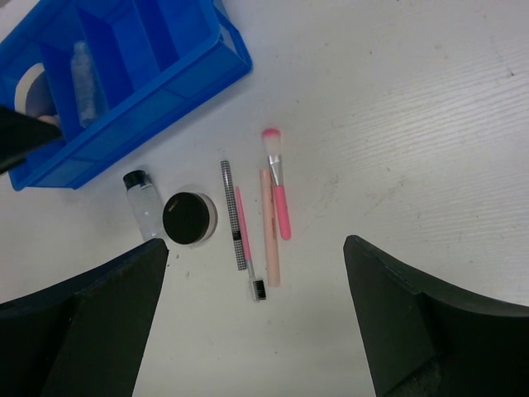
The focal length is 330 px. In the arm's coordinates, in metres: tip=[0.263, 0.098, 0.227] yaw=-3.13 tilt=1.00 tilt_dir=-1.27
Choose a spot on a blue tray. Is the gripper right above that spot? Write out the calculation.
Blue tray: pixel (166, 54)
Spot straight below the gripper: (344, 229)
Offset right in the picture ~ -0.193 m
Offset up in the picture ~ 0.208 m
Picture right, in the arm's axes = (cos(yaw), sin(yaw)) = (cos(-3.13), sin(-3.13)) = (-1.000, -0.012)
Picture up, in the arm's axes = (-sin(yaw), cos(yaw)) = (0.012, -1.000)
Move = offset right * picture right + offset up * picture up = -0.193 * (-1.000, -0.012) + 0.208 * (0.012, -1.000) = (0.195, -0.206) m
New position = tip + move = (0.263, 0.098) + (0.195, -0.206) = (0.458, -0.108) m
Length of the move = sqrt(0.195**2 + (-0.206)**2) = 0.284 m
Lined up (within 0.02 m)? 0.284 >= 0.02, so no
